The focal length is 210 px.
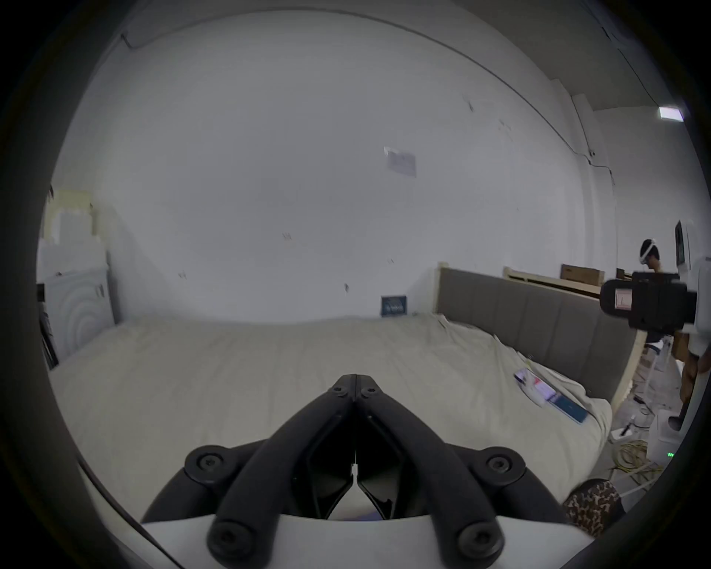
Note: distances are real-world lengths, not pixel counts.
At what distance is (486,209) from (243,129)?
1.811 m

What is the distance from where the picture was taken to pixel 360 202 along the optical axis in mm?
1150

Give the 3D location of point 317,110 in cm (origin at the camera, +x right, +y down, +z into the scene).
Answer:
(-23.0, -105.5, 96.7)

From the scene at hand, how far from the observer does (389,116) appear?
108.3cm

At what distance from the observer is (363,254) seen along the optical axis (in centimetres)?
120.9

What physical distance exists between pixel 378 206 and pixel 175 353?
1.260 meters

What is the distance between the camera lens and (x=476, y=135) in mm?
1274

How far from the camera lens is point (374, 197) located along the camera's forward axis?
45.92 inches

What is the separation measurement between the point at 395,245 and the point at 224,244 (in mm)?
992

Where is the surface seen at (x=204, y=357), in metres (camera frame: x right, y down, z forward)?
(-0.563, 0.269, 0.617)

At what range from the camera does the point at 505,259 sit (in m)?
1.555

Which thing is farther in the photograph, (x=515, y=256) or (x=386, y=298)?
(x=515, y=256)

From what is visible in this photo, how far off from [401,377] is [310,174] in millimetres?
1080

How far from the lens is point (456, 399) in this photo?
1.634 feet

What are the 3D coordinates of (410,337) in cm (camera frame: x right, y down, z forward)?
(25.1, 24.0, 92.6)

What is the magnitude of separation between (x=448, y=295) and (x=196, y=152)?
1734 mm

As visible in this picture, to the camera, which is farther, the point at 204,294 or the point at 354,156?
the point at 354,156

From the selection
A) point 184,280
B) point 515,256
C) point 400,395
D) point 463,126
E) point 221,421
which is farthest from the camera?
point 515,256

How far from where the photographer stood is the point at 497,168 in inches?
54.34

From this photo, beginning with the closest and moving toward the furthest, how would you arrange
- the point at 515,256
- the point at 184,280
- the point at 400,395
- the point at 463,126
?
1. the point at 400,395
2. the point at 184,280
3. the point at 463,126
4. the point at 515,256

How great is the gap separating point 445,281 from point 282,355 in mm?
991

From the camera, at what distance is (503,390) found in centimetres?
49.0

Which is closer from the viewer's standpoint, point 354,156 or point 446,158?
point 354,156
